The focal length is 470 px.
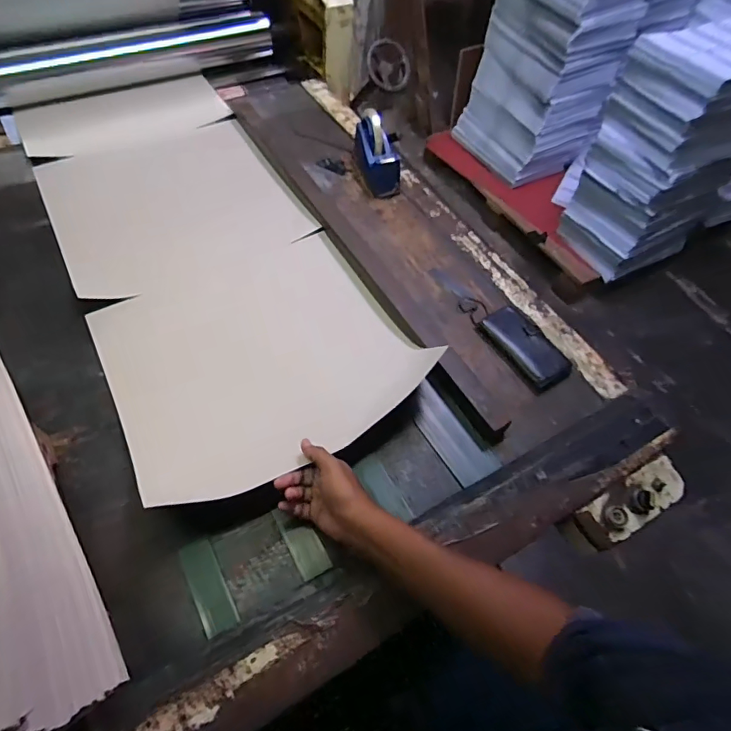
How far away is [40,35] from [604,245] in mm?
1860

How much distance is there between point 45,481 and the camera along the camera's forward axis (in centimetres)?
48.1

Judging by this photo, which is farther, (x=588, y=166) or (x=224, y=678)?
(x=588, y=166)

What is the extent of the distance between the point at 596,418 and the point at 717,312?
1780 mm

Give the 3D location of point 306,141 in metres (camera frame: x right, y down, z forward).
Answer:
(-0.129, -0.491, 1.035)

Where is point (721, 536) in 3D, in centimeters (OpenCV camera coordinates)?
(107.1, 51.3, 142.2)

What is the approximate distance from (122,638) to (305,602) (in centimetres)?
19.8

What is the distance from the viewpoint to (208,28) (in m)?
1.234

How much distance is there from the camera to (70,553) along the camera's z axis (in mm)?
444

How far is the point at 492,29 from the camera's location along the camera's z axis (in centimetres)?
200.3

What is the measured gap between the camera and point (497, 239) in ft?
7.112

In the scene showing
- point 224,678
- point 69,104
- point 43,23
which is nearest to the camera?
point 224,678

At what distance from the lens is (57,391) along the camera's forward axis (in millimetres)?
695

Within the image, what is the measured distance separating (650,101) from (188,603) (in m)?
1.903

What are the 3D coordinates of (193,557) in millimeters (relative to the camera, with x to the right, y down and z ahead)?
(-213, 237, 585)

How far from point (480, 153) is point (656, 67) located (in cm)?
92.9

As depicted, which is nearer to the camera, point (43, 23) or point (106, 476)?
point (106, 476)

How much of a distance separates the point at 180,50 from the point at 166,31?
0.058 metres

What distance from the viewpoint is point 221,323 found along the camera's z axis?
31.01 inches

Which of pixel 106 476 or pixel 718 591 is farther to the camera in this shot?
pixel 718 591

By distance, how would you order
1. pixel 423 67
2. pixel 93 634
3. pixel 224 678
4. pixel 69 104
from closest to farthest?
pixel 93 634 < pixel 224 678 < pixel 69 104 < pixel 423 67

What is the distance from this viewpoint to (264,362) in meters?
0.778

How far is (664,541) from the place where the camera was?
4.506 feet
